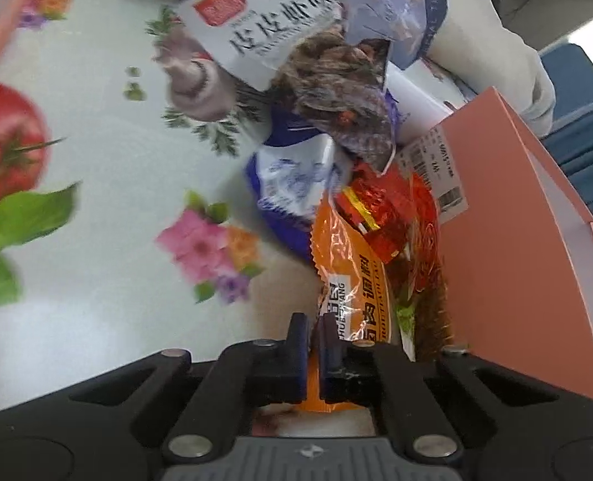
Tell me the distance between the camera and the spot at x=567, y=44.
150.2cm
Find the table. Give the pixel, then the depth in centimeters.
x=93, y=322, 14.3cm
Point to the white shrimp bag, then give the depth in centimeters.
x=271, y=18, 26.1cm
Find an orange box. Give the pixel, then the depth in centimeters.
x=498, y=267, 25.0cm
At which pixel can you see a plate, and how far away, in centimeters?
I don't see the plate anywhere in the frame.
